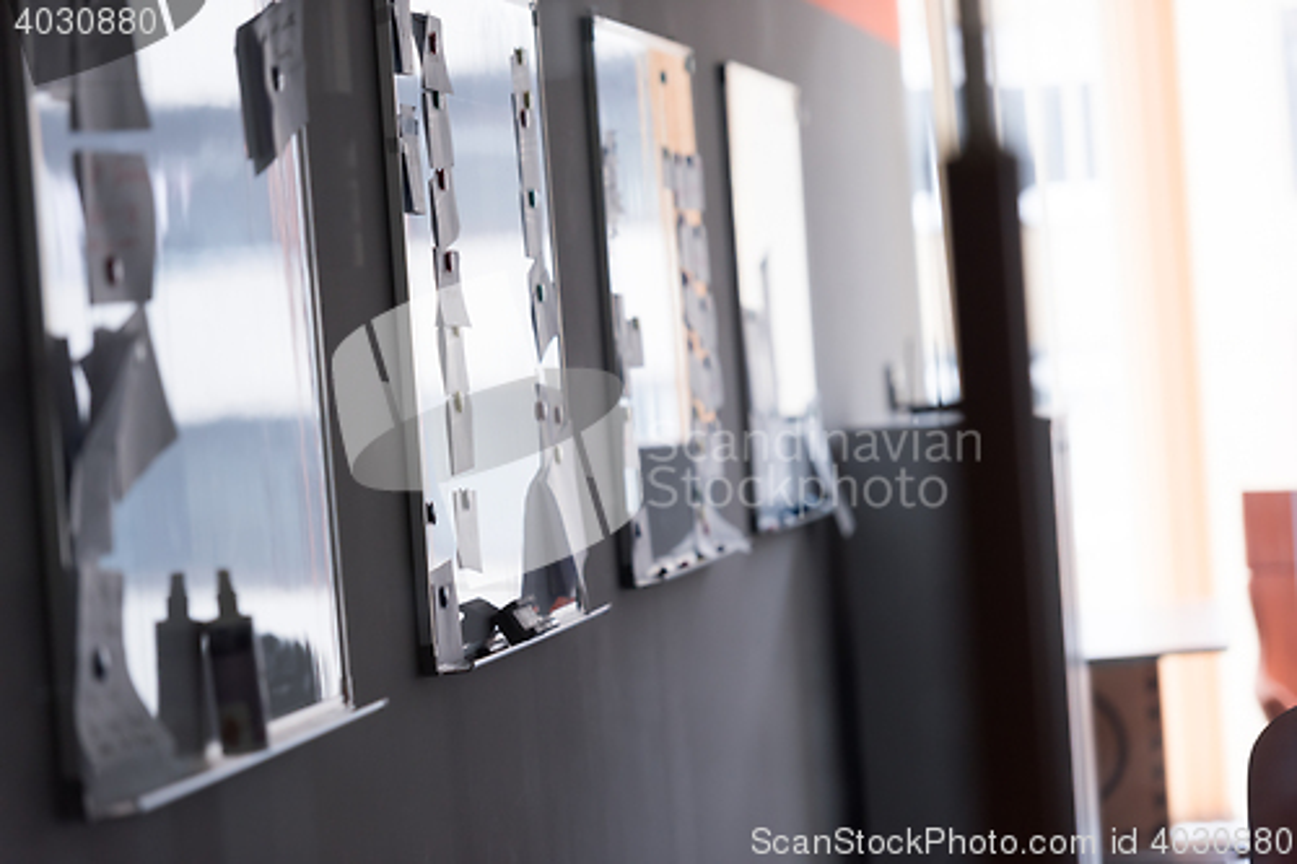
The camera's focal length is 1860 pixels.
Could you tell me the width of the bottle at 237,675?
a) 0.05 meters
b) 0.02 meters
a
What would the bottle at 237,675 measure tip to tip?
a) 0.88 meters
b) 0.19 meters
c) 0.41 meters
b
